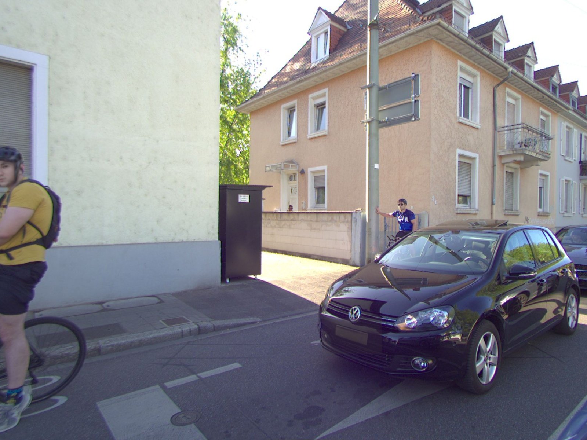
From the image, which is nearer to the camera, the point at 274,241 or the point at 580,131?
the point at 274,241

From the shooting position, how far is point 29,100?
5.57m

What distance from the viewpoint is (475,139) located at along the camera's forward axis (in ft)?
44.8

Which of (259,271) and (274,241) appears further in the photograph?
(274,241)

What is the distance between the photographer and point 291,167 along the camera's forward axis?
56.6 ft

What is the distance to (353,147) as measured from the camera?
47.9 ft

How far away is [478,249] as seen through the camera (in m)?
5.68

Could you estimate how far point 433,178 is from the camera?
39.3 feet

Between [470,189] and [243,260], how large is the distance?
402 inches

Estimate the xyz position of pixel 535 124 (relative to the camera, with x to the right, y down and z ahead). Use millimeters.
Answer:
(9932, -3784, 14478)

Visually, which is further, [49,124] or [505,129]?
[505,129]

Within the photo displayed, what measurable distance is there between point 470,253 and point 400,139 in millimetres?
8568

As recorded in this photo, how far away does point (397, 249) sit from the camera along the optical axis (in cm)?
477

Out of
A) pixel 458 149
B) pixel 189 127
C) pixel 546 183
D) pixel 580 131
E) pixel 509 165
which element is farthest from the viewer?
pixel 580 131

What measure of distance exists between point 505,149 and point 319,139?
7.87 meters

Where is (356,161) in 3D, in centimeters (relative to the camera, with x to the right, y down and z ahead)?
(252, -229, 1455)

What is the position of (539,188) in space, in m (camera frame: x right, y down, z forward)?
(12.46, -1.54, 17.89)

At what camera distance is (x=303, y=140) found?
1723 centimetres

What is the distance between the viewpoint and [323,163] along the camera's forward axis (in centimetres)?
1609

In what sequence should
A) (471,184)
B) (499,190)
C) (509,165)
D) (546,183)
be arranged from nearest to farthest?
(471,184)
(499,190)
(509,165)
(546,183)

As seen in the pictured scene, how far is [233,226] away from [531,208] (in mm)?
16058

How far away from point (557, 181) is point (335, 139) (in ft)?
44.3

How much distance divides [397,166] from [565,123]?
14286 mm
